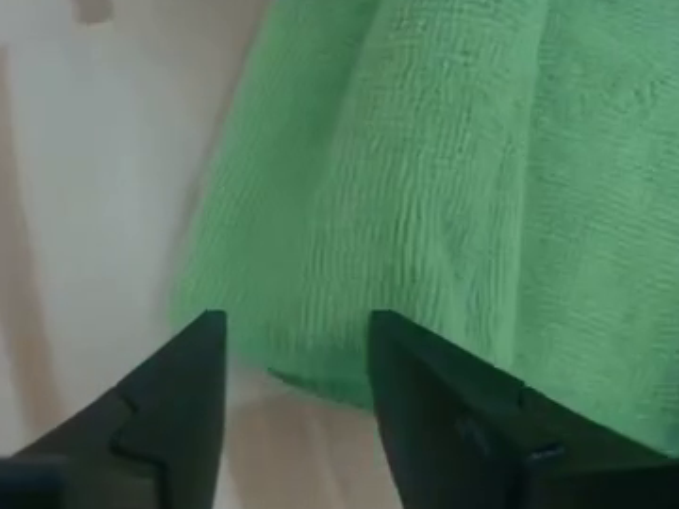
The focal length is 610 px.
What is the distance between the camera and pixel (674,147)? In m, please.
Approx. 0.17 metres

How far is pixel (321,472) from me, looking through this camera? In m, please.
Approx. 0.15 metres

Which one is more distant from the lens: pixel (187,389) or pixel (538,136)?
Pixel (538,136)

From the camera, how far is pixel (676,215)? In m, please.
Approx. 0.16 metres

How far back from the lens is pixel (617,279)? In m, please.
Approx. 0.16 metres

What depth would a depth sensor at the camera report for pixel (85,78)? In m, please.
Approx. 0.14 metres

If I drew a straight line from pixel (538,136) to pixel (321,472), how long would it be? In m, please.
Approx. 0.10 metres

